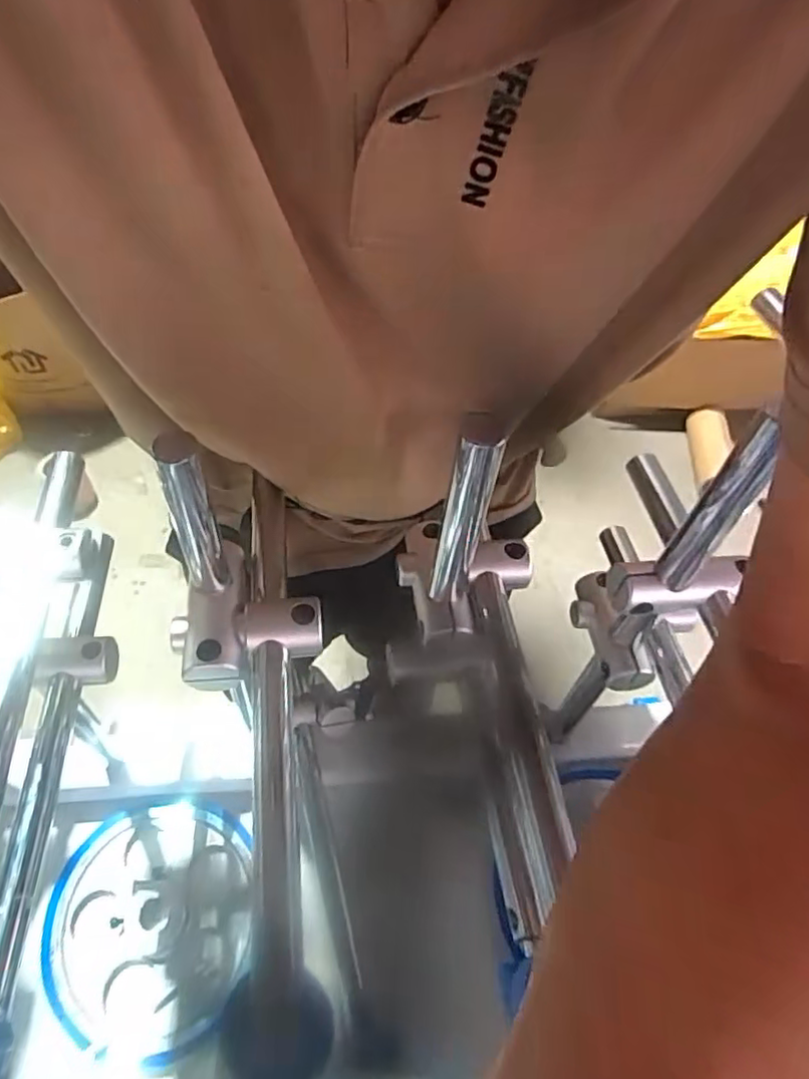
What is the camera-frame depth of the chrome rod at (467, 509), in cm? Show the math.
Edges: (489, 416), (441, 603)
Real span parallel to the image plane ≈ 10.5 cm
Span in pixels = √((489 − 441)² + (603 − 416)²) = 193 px
Focal length ≈ 620 px
Depth = focal length × real span ÷ span in pixels = 620 × 10.5 ÷ 193 = 33.7 cm
